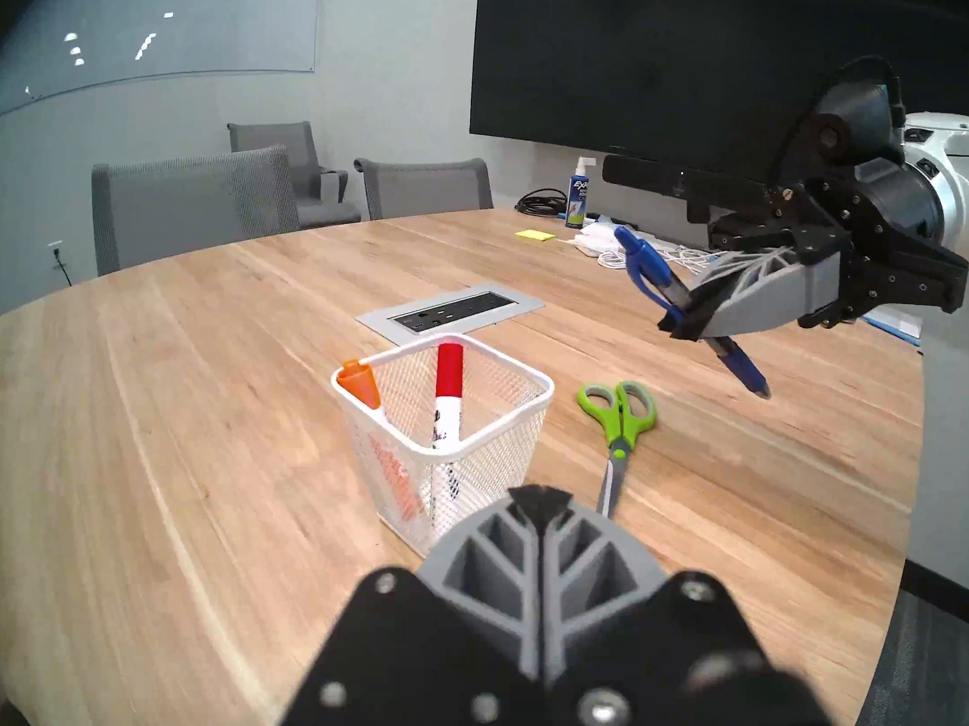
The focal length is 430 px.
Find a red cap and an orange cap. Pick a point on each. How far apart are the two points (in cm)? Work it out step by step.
Red cap: pixel (447, 351), depth ≈ 27.9 cm
Orange cap: pixel (356, 379), depth ≈ 22.6 cm
Difference in the image plane ≈ 4.2 cm
Depth difference = 27.9 - 22.6 = 5.3 cm
Distance = sqrt(difference in the image plane^2 + depth difference^2) = sqrt(4.2^2 + 5.3^2) = 6.8 cm
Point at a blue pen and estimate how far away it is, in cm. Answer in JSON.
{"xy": [646, 265], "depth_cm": 16.7}
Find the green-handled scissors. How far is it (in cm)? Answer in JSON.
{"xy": [622, 425], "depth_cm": 39.9}
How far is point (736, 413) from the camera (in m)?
0.46
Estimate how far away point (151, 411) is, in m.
0.34
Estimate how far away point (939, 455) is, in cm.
96.6
